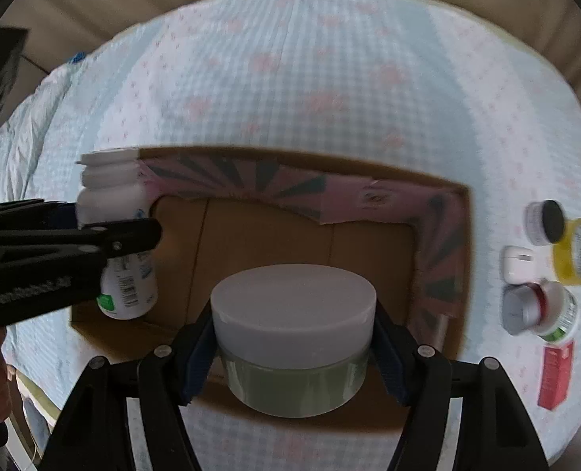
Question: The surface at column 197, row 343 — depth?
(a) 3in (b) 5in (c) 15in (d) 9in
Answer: (a)

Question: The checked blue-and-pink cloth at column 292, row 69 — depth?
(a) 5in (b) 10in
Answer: (b)

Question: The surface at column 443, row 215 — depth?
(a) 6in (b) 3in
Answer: (a)

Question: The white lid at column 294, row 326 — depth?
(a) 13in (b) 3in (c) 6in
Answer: (b)

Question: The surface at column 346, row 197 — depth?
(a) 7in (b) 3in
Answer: (a)

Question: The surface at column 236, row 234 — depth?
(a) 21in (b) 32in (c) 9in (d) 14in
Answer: (c)

